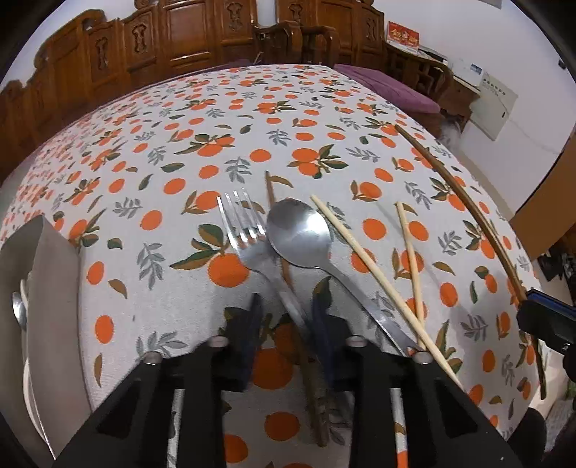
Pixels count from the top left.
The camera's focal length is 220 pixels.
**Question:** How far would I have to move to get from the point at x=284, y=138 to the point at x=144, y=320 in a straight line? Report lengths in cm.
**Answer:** 21.8cm.

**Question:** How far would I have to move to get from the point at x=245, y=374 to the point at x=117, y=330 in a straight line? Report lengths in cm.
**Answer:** 11.0cm.

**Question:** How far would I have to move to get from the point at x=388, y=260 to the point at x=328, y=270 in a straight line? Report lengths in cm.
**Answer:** 4.9cm.

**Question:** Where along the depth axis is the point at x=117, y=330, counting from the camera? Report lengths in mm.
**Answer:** 110mm.

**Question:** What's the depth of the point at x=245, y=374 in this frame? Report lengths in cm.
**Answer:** 6.9cm.

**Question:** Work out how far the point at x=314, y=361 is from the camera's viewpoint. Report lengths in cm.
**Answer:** 11.4cm.

